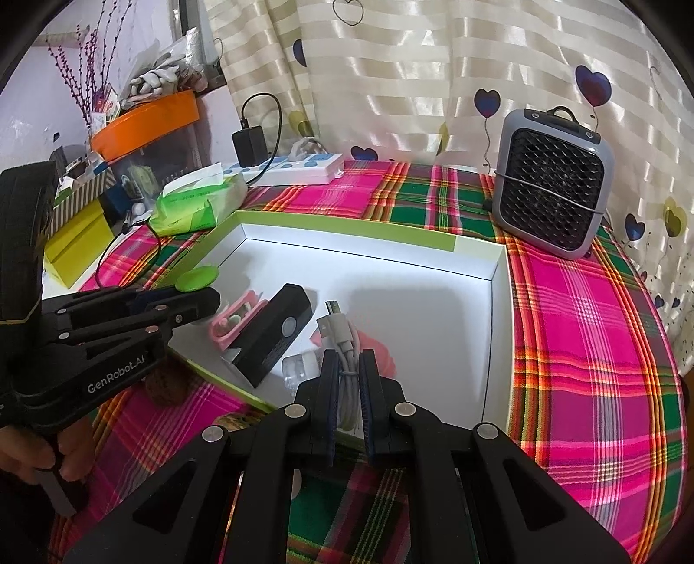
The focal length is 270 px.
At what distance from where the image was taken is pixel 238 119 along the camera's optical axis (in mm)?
436

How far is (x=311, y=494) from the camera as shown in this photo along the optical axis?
102mm

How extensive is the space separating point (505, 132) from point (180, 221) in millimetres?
374

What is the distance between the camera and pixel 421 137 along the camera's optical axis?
35.7 cm

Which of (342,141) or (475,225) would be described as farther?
(342,141)

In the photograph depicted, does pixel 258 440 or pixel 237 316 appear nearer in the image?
pixel 258 440

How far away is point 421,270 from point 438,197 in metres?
0.149

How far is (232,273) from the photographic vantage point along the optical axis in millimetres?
225

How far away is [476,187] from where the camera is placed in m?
0.321

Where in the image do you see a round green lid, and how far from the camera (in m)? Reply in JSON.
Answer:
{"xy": [198, 278], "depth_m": 0.160}

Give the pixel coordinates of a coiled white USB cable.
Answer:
(345, 347)

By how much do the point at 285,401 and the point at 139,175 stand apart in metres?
0.525

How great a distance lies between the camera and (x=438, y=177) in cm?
35.1

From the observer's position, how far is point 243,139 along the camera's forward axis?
0.357 metres

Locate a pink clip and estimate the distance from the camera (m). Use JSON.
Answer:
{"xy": [234, 321], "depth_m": 0.168}

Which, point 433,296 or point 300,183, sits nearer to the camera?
point 433,296

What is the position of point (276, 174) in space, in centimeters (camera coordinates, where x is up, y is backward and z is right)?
(17.4, -36.3, -10.4)

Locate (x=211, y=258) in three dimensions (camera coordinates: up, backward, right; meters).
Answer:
(0.030, -0.223, -0.124)

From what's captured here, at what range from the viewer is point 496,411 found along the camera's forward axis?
0.104 meters

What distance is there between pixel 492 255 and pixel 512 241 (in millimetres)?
83

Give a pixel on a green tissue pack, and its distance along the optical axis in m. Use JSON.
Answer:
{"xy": [195, 204], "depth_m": 0.288}
